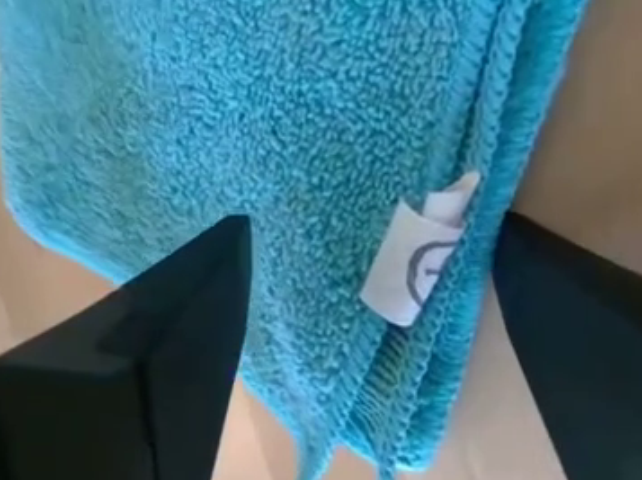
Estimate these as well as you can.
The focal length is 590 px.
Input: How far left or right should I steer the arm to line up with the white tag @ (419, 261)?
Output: Probably 0.7 cm right.
